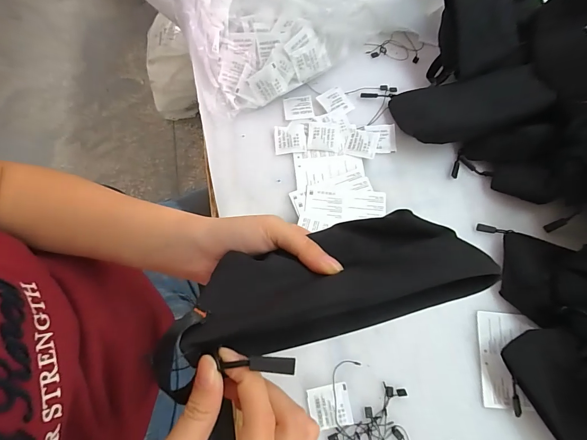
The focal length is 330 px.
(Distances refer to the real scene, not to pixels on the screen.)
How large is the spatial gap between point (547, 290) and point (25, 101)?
1733 millimetres

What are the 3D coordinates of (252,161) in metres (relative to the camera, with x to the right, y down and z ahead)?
(-0.054, -0.077, 0.436)

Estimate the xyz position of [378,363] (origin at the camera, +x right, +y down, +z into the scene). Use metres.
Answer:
(0.093, 0.158, 0.365)

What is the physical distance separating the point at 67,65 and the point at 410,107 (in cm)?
152.2

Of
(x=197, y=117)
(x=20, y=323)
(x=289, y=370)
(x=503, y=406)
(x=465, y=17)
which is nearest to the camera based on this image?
(x=289, y=370)

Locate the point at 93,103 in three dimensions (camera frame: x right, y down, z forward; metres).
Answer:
(-0.803, -0.469, 1.329)

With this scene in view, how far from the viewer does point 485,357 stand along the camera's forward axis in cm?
37.2

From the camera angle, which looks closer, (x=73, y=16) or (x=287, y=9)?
(x=287, y=9)

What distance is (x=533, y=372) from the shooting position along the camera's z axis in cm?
34.9

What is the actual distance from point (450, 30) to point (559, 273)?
356 mm

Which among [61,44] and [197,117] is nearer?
[197,117]

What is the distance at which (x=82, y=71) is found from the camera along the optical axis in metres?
1.37

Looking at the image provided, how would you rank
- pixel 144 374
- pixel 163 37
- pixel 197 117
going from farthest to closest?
1. pixel 197 117
2. pixel 163 37
3. pixel 144 374

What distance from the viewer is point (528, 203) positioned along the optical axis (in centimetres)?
43.3

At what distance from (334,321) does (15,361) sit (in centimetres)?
19.7

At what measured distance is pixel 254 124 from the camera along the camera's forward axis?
1.478 feet

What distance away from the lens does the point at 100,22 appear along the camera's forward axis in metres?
1.53

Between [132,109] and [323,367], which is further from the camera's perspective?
[132,109]

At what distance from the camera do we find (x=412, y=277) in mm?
205

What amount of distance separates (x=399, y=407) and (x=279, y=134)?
1.156ft

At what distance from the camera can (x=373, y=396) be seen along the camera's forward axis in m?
0.35

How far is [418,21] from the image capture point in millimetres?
471

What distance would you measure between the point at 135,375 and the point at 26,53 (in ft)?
5.66
